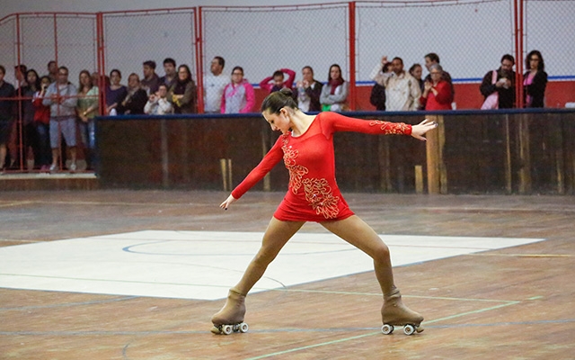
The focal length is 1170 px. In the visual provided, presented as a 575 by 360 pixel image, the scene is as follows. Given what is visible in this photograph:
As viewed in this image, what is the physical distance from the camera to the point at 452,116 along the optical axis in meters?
19.2

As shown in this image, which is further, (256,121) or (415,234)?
(256,121)

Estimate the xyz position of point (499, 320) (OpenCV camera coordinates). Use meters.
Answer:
(1.42, 0.94, 7.84)

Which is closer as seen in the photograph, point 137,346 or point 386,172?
point 137,346

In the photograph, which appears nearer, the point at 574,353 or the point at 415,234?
the point at 574,353

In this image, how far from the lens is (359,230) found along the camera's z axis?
7.54m

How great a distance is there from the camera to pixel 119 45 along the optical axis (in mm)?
25562

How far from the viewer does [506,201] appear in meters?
17.8

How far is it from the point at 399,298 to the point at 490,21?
1523 cm

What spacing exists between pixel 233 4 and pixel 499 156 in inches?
366

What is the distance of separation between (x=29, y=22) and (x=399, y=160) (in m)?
10.9

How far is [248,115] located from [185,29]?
504 cm

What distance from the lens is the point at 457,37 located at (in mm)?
22391

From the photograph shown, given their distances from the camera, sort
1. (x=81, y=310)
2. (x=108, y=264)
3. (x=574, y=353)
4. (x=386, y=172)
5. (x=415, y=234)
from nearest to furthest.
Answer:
(x=574, y=353)
(x=81, y=310)
(x=108, y=264)
(x=415, y=234)
(x=386, y=172)

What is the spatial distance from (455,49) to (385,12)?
1.80m

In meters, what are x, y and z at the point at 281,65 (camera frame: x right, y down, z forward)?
(-0.12, -2.40, 24.64)

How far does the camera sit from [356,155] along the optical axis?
2016cm

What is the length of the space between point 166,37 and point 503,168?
9060 mm

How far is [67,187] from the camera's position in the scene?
899 inches

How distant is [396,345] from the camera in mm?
7152

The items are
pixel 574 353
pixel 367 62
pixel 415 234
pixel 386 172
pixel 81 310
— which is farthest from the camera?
pixel 367 62

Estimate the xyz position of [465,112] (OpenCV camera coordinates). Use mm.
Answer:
(2893, -1101, 19047)

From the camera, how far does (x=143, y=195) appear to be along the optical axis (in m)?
21.1
